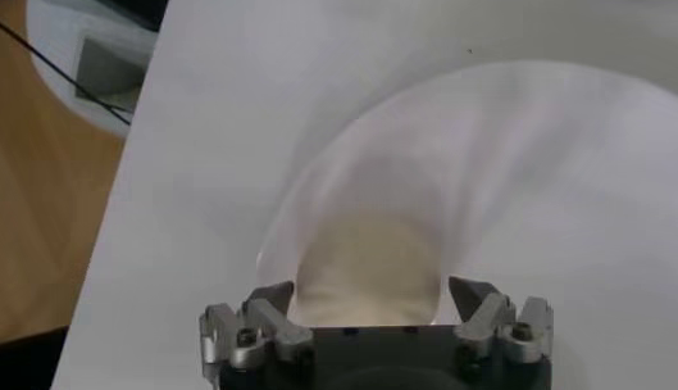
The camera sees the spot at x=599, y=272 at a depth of 235 mm.
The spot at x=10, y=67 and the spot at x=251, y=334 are 1428 mm apart.
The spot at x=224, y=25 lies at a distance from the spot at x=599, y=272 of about 281 mm.
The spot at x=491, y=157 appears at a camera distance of 242 mm.
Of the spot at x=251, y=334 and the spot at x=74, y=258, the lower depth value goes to the spot at x=251, y=334.
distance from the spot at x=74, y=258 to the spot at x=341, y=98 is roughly 1142 mm
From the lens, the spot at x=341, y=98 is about 271 mm away.
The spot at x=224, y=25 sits 285 mm from the camera.
